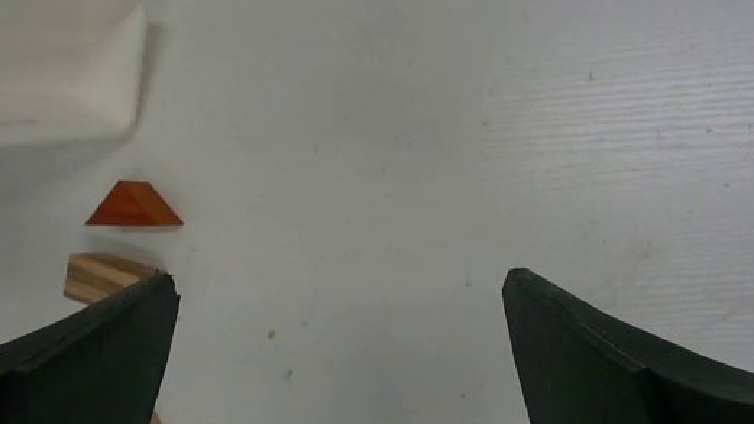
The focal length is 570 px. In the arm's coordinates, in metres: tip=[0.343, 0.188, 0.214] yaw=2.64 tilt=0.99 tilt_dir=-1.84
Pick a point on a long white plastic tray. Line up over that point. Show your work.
Long white plastic tray: pixel (10, 57)
Where the gripper would land: (460, 267)
Error right in the image ≈ -0.300 m
Error up in the image ≈ 0.148 m
Image right, in the arm's axes = (cos(yaw), sin(yaw)) = (cos(2.64), sin(2.64)) = (-0.877, 0.481)
Image up, in the arm's axes = (-sin(yaw), cos(yaw)) = (-0.481, -0.877)
Move = error right × image right + error up × image up = -0.300 × (-0.877, 0.481) + 0.148 × (-0.481, -0.877) = (0.192, -0.274) m
Goal = tip + move = (0.343, 0.188) + (0.192, -0.274) = (0.535, -0.086) m
Distance to move = √(0.192² + (-0.274)²) = 0.335 m
Already lined up (within 0.02 m)? 0.335 ≥ 0.02, so no
